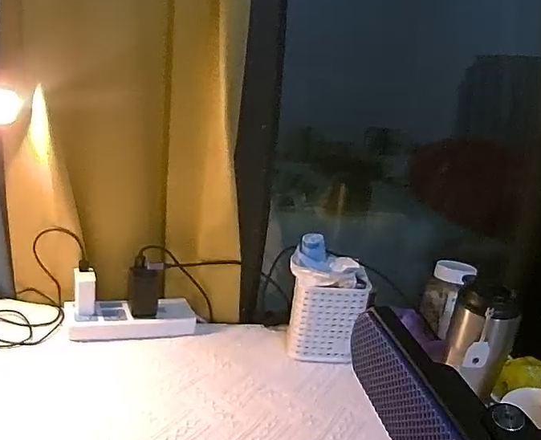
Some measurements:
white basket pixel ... (328, 315)
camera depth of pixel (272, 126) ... 0.702m
